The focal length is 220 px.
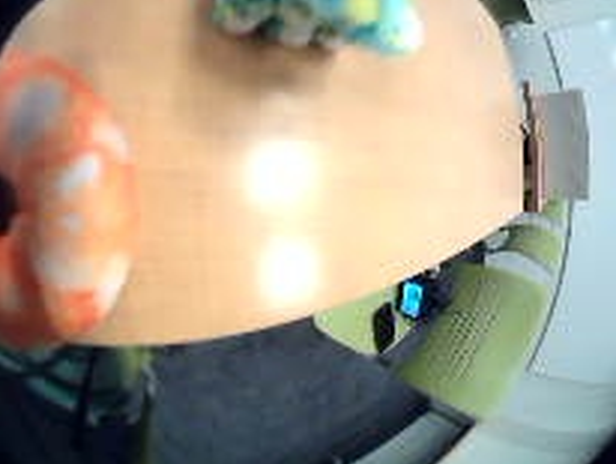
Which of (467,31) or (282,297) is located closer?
(282,297)

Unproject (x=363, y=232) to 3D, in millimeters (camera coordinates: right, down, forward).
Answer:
(34, 0, 138)

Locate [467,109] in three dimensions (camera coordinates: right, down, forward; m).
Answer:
(0.179, -0.126, 0.192)

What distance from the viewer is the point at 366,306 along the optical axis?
620mm

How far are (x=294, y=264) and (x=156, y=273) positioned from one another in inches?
2.63

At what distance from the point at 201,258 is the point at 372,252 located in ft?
0.334

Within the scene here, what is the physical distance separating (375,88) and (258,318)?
154 mm

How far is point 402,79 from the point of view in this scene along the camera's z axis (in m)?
0.135

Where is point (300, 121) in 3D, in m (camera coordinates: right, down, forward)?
(-0.003, -0.055, 0.105)

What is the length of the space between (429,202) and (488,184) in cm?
15.6

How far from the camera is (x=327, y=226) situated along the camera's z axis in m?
0.124

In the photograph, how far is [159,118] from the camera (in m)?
0.074

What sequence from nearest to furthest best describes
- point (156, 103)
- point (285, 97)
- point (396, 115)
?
point (156, 103) → point (285, 97) → point (396, 115)

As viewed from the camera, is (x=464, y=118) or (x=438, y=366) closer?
(x=464, y=118)

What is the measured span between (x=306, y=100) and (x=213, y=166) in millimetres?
58

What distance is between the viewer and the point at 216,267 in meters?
0.099

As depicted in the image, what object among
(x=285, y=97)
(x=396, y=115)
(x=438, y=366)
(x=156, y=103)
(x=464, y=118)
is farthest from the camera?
(x=438, y=366)

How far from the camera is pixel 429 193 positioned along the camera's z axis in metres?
0.165

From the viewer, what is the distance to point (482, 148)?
0.220 m

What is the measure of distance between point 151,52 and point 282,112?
2.70 inches

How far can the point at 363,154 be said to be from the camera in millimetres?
127

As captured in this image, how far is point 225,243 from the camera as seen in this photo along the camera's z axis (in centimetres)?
9.9

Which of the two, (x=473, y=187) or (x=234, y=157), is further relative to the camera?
(x=473, y=187)
